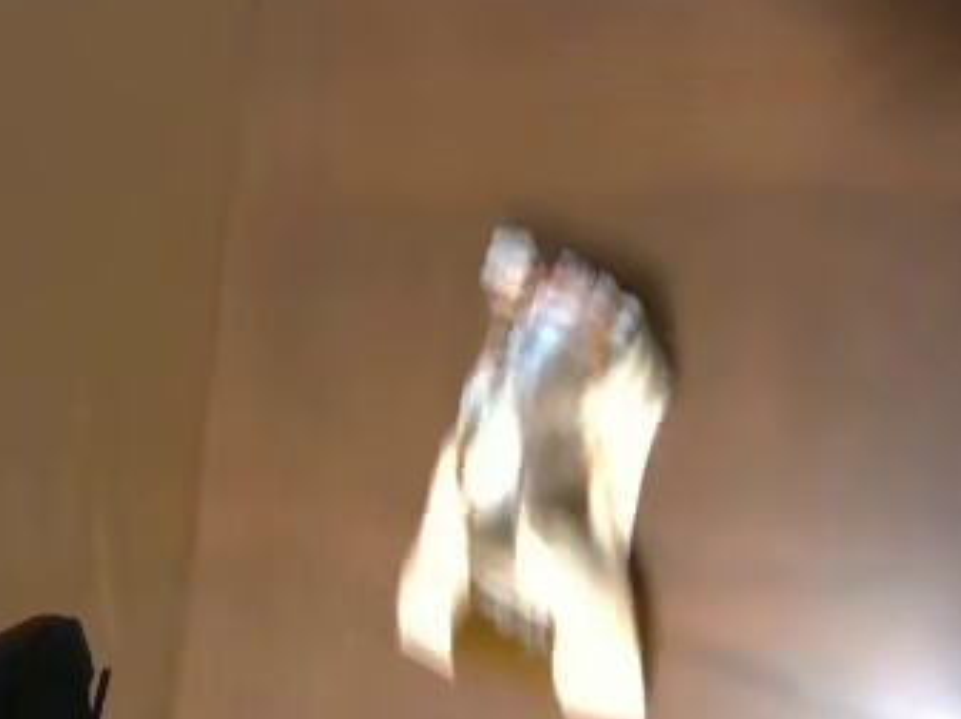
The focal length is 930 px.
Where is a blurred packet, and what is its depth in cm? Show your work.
Location: (540, 500)
Endpoints: (523, 648), (620, 287)
Size in pixels = √((620 − 523)² + (648 − 287)²) = 374 px
True size ≈ 18.7 cm
Distance = focal length × true size ÷ size in pixels = 930 × 18.7 ÷ 374 = 46.5 cm
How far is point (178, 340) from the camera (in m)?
0.607
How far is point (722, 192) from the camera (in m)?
0.468
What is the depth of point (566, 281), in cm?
47.1
